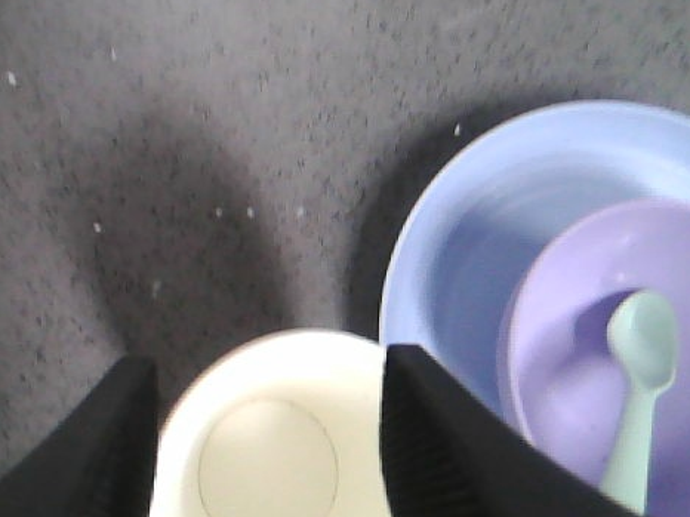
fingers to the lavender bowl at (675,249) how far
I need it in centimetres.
25.1
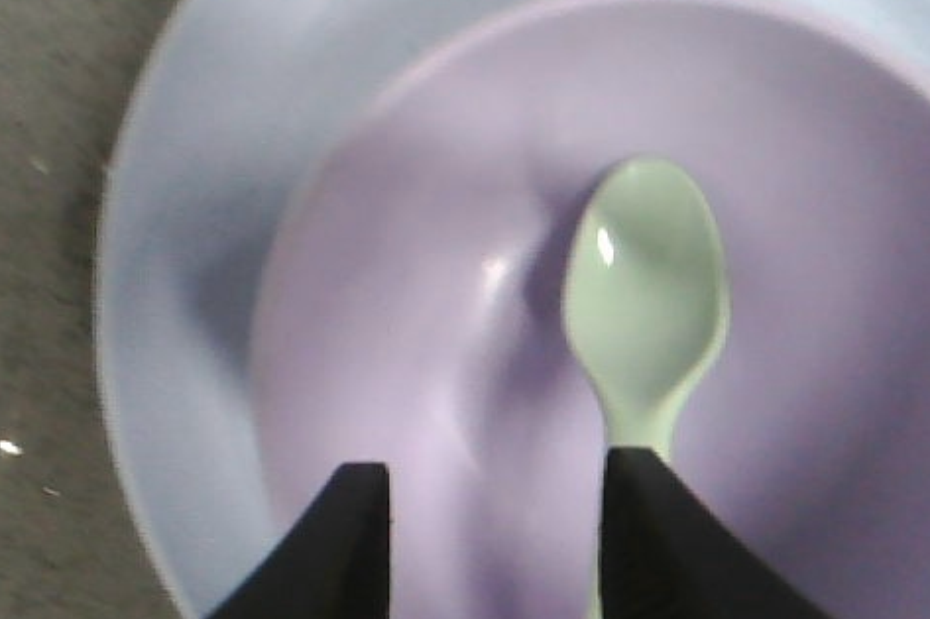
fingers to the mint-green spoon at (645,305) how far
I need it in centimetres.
8.7
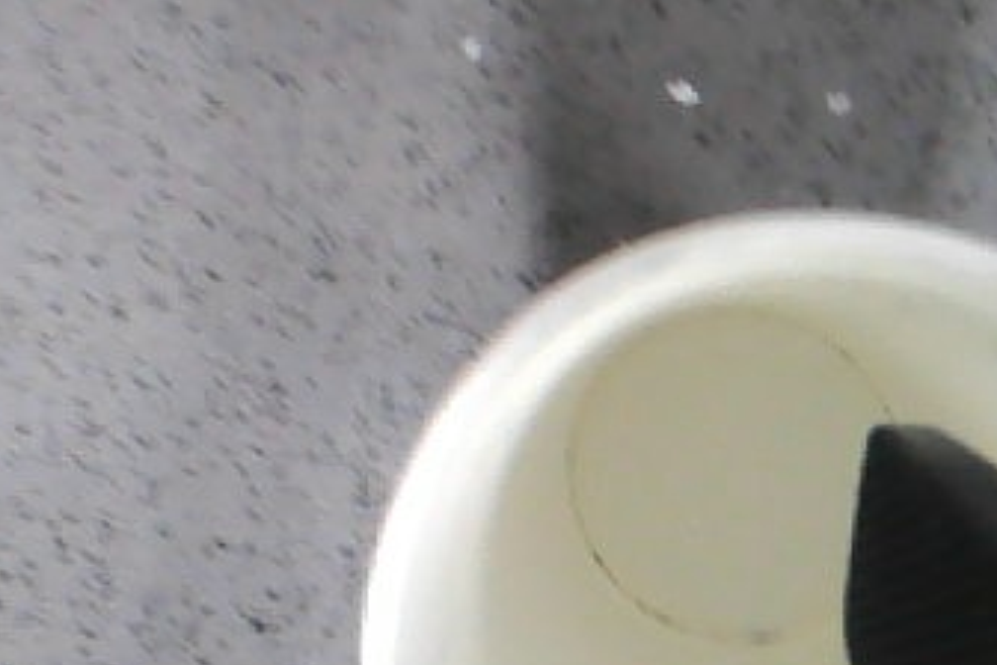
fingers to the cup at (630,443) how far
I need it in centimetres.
14.7
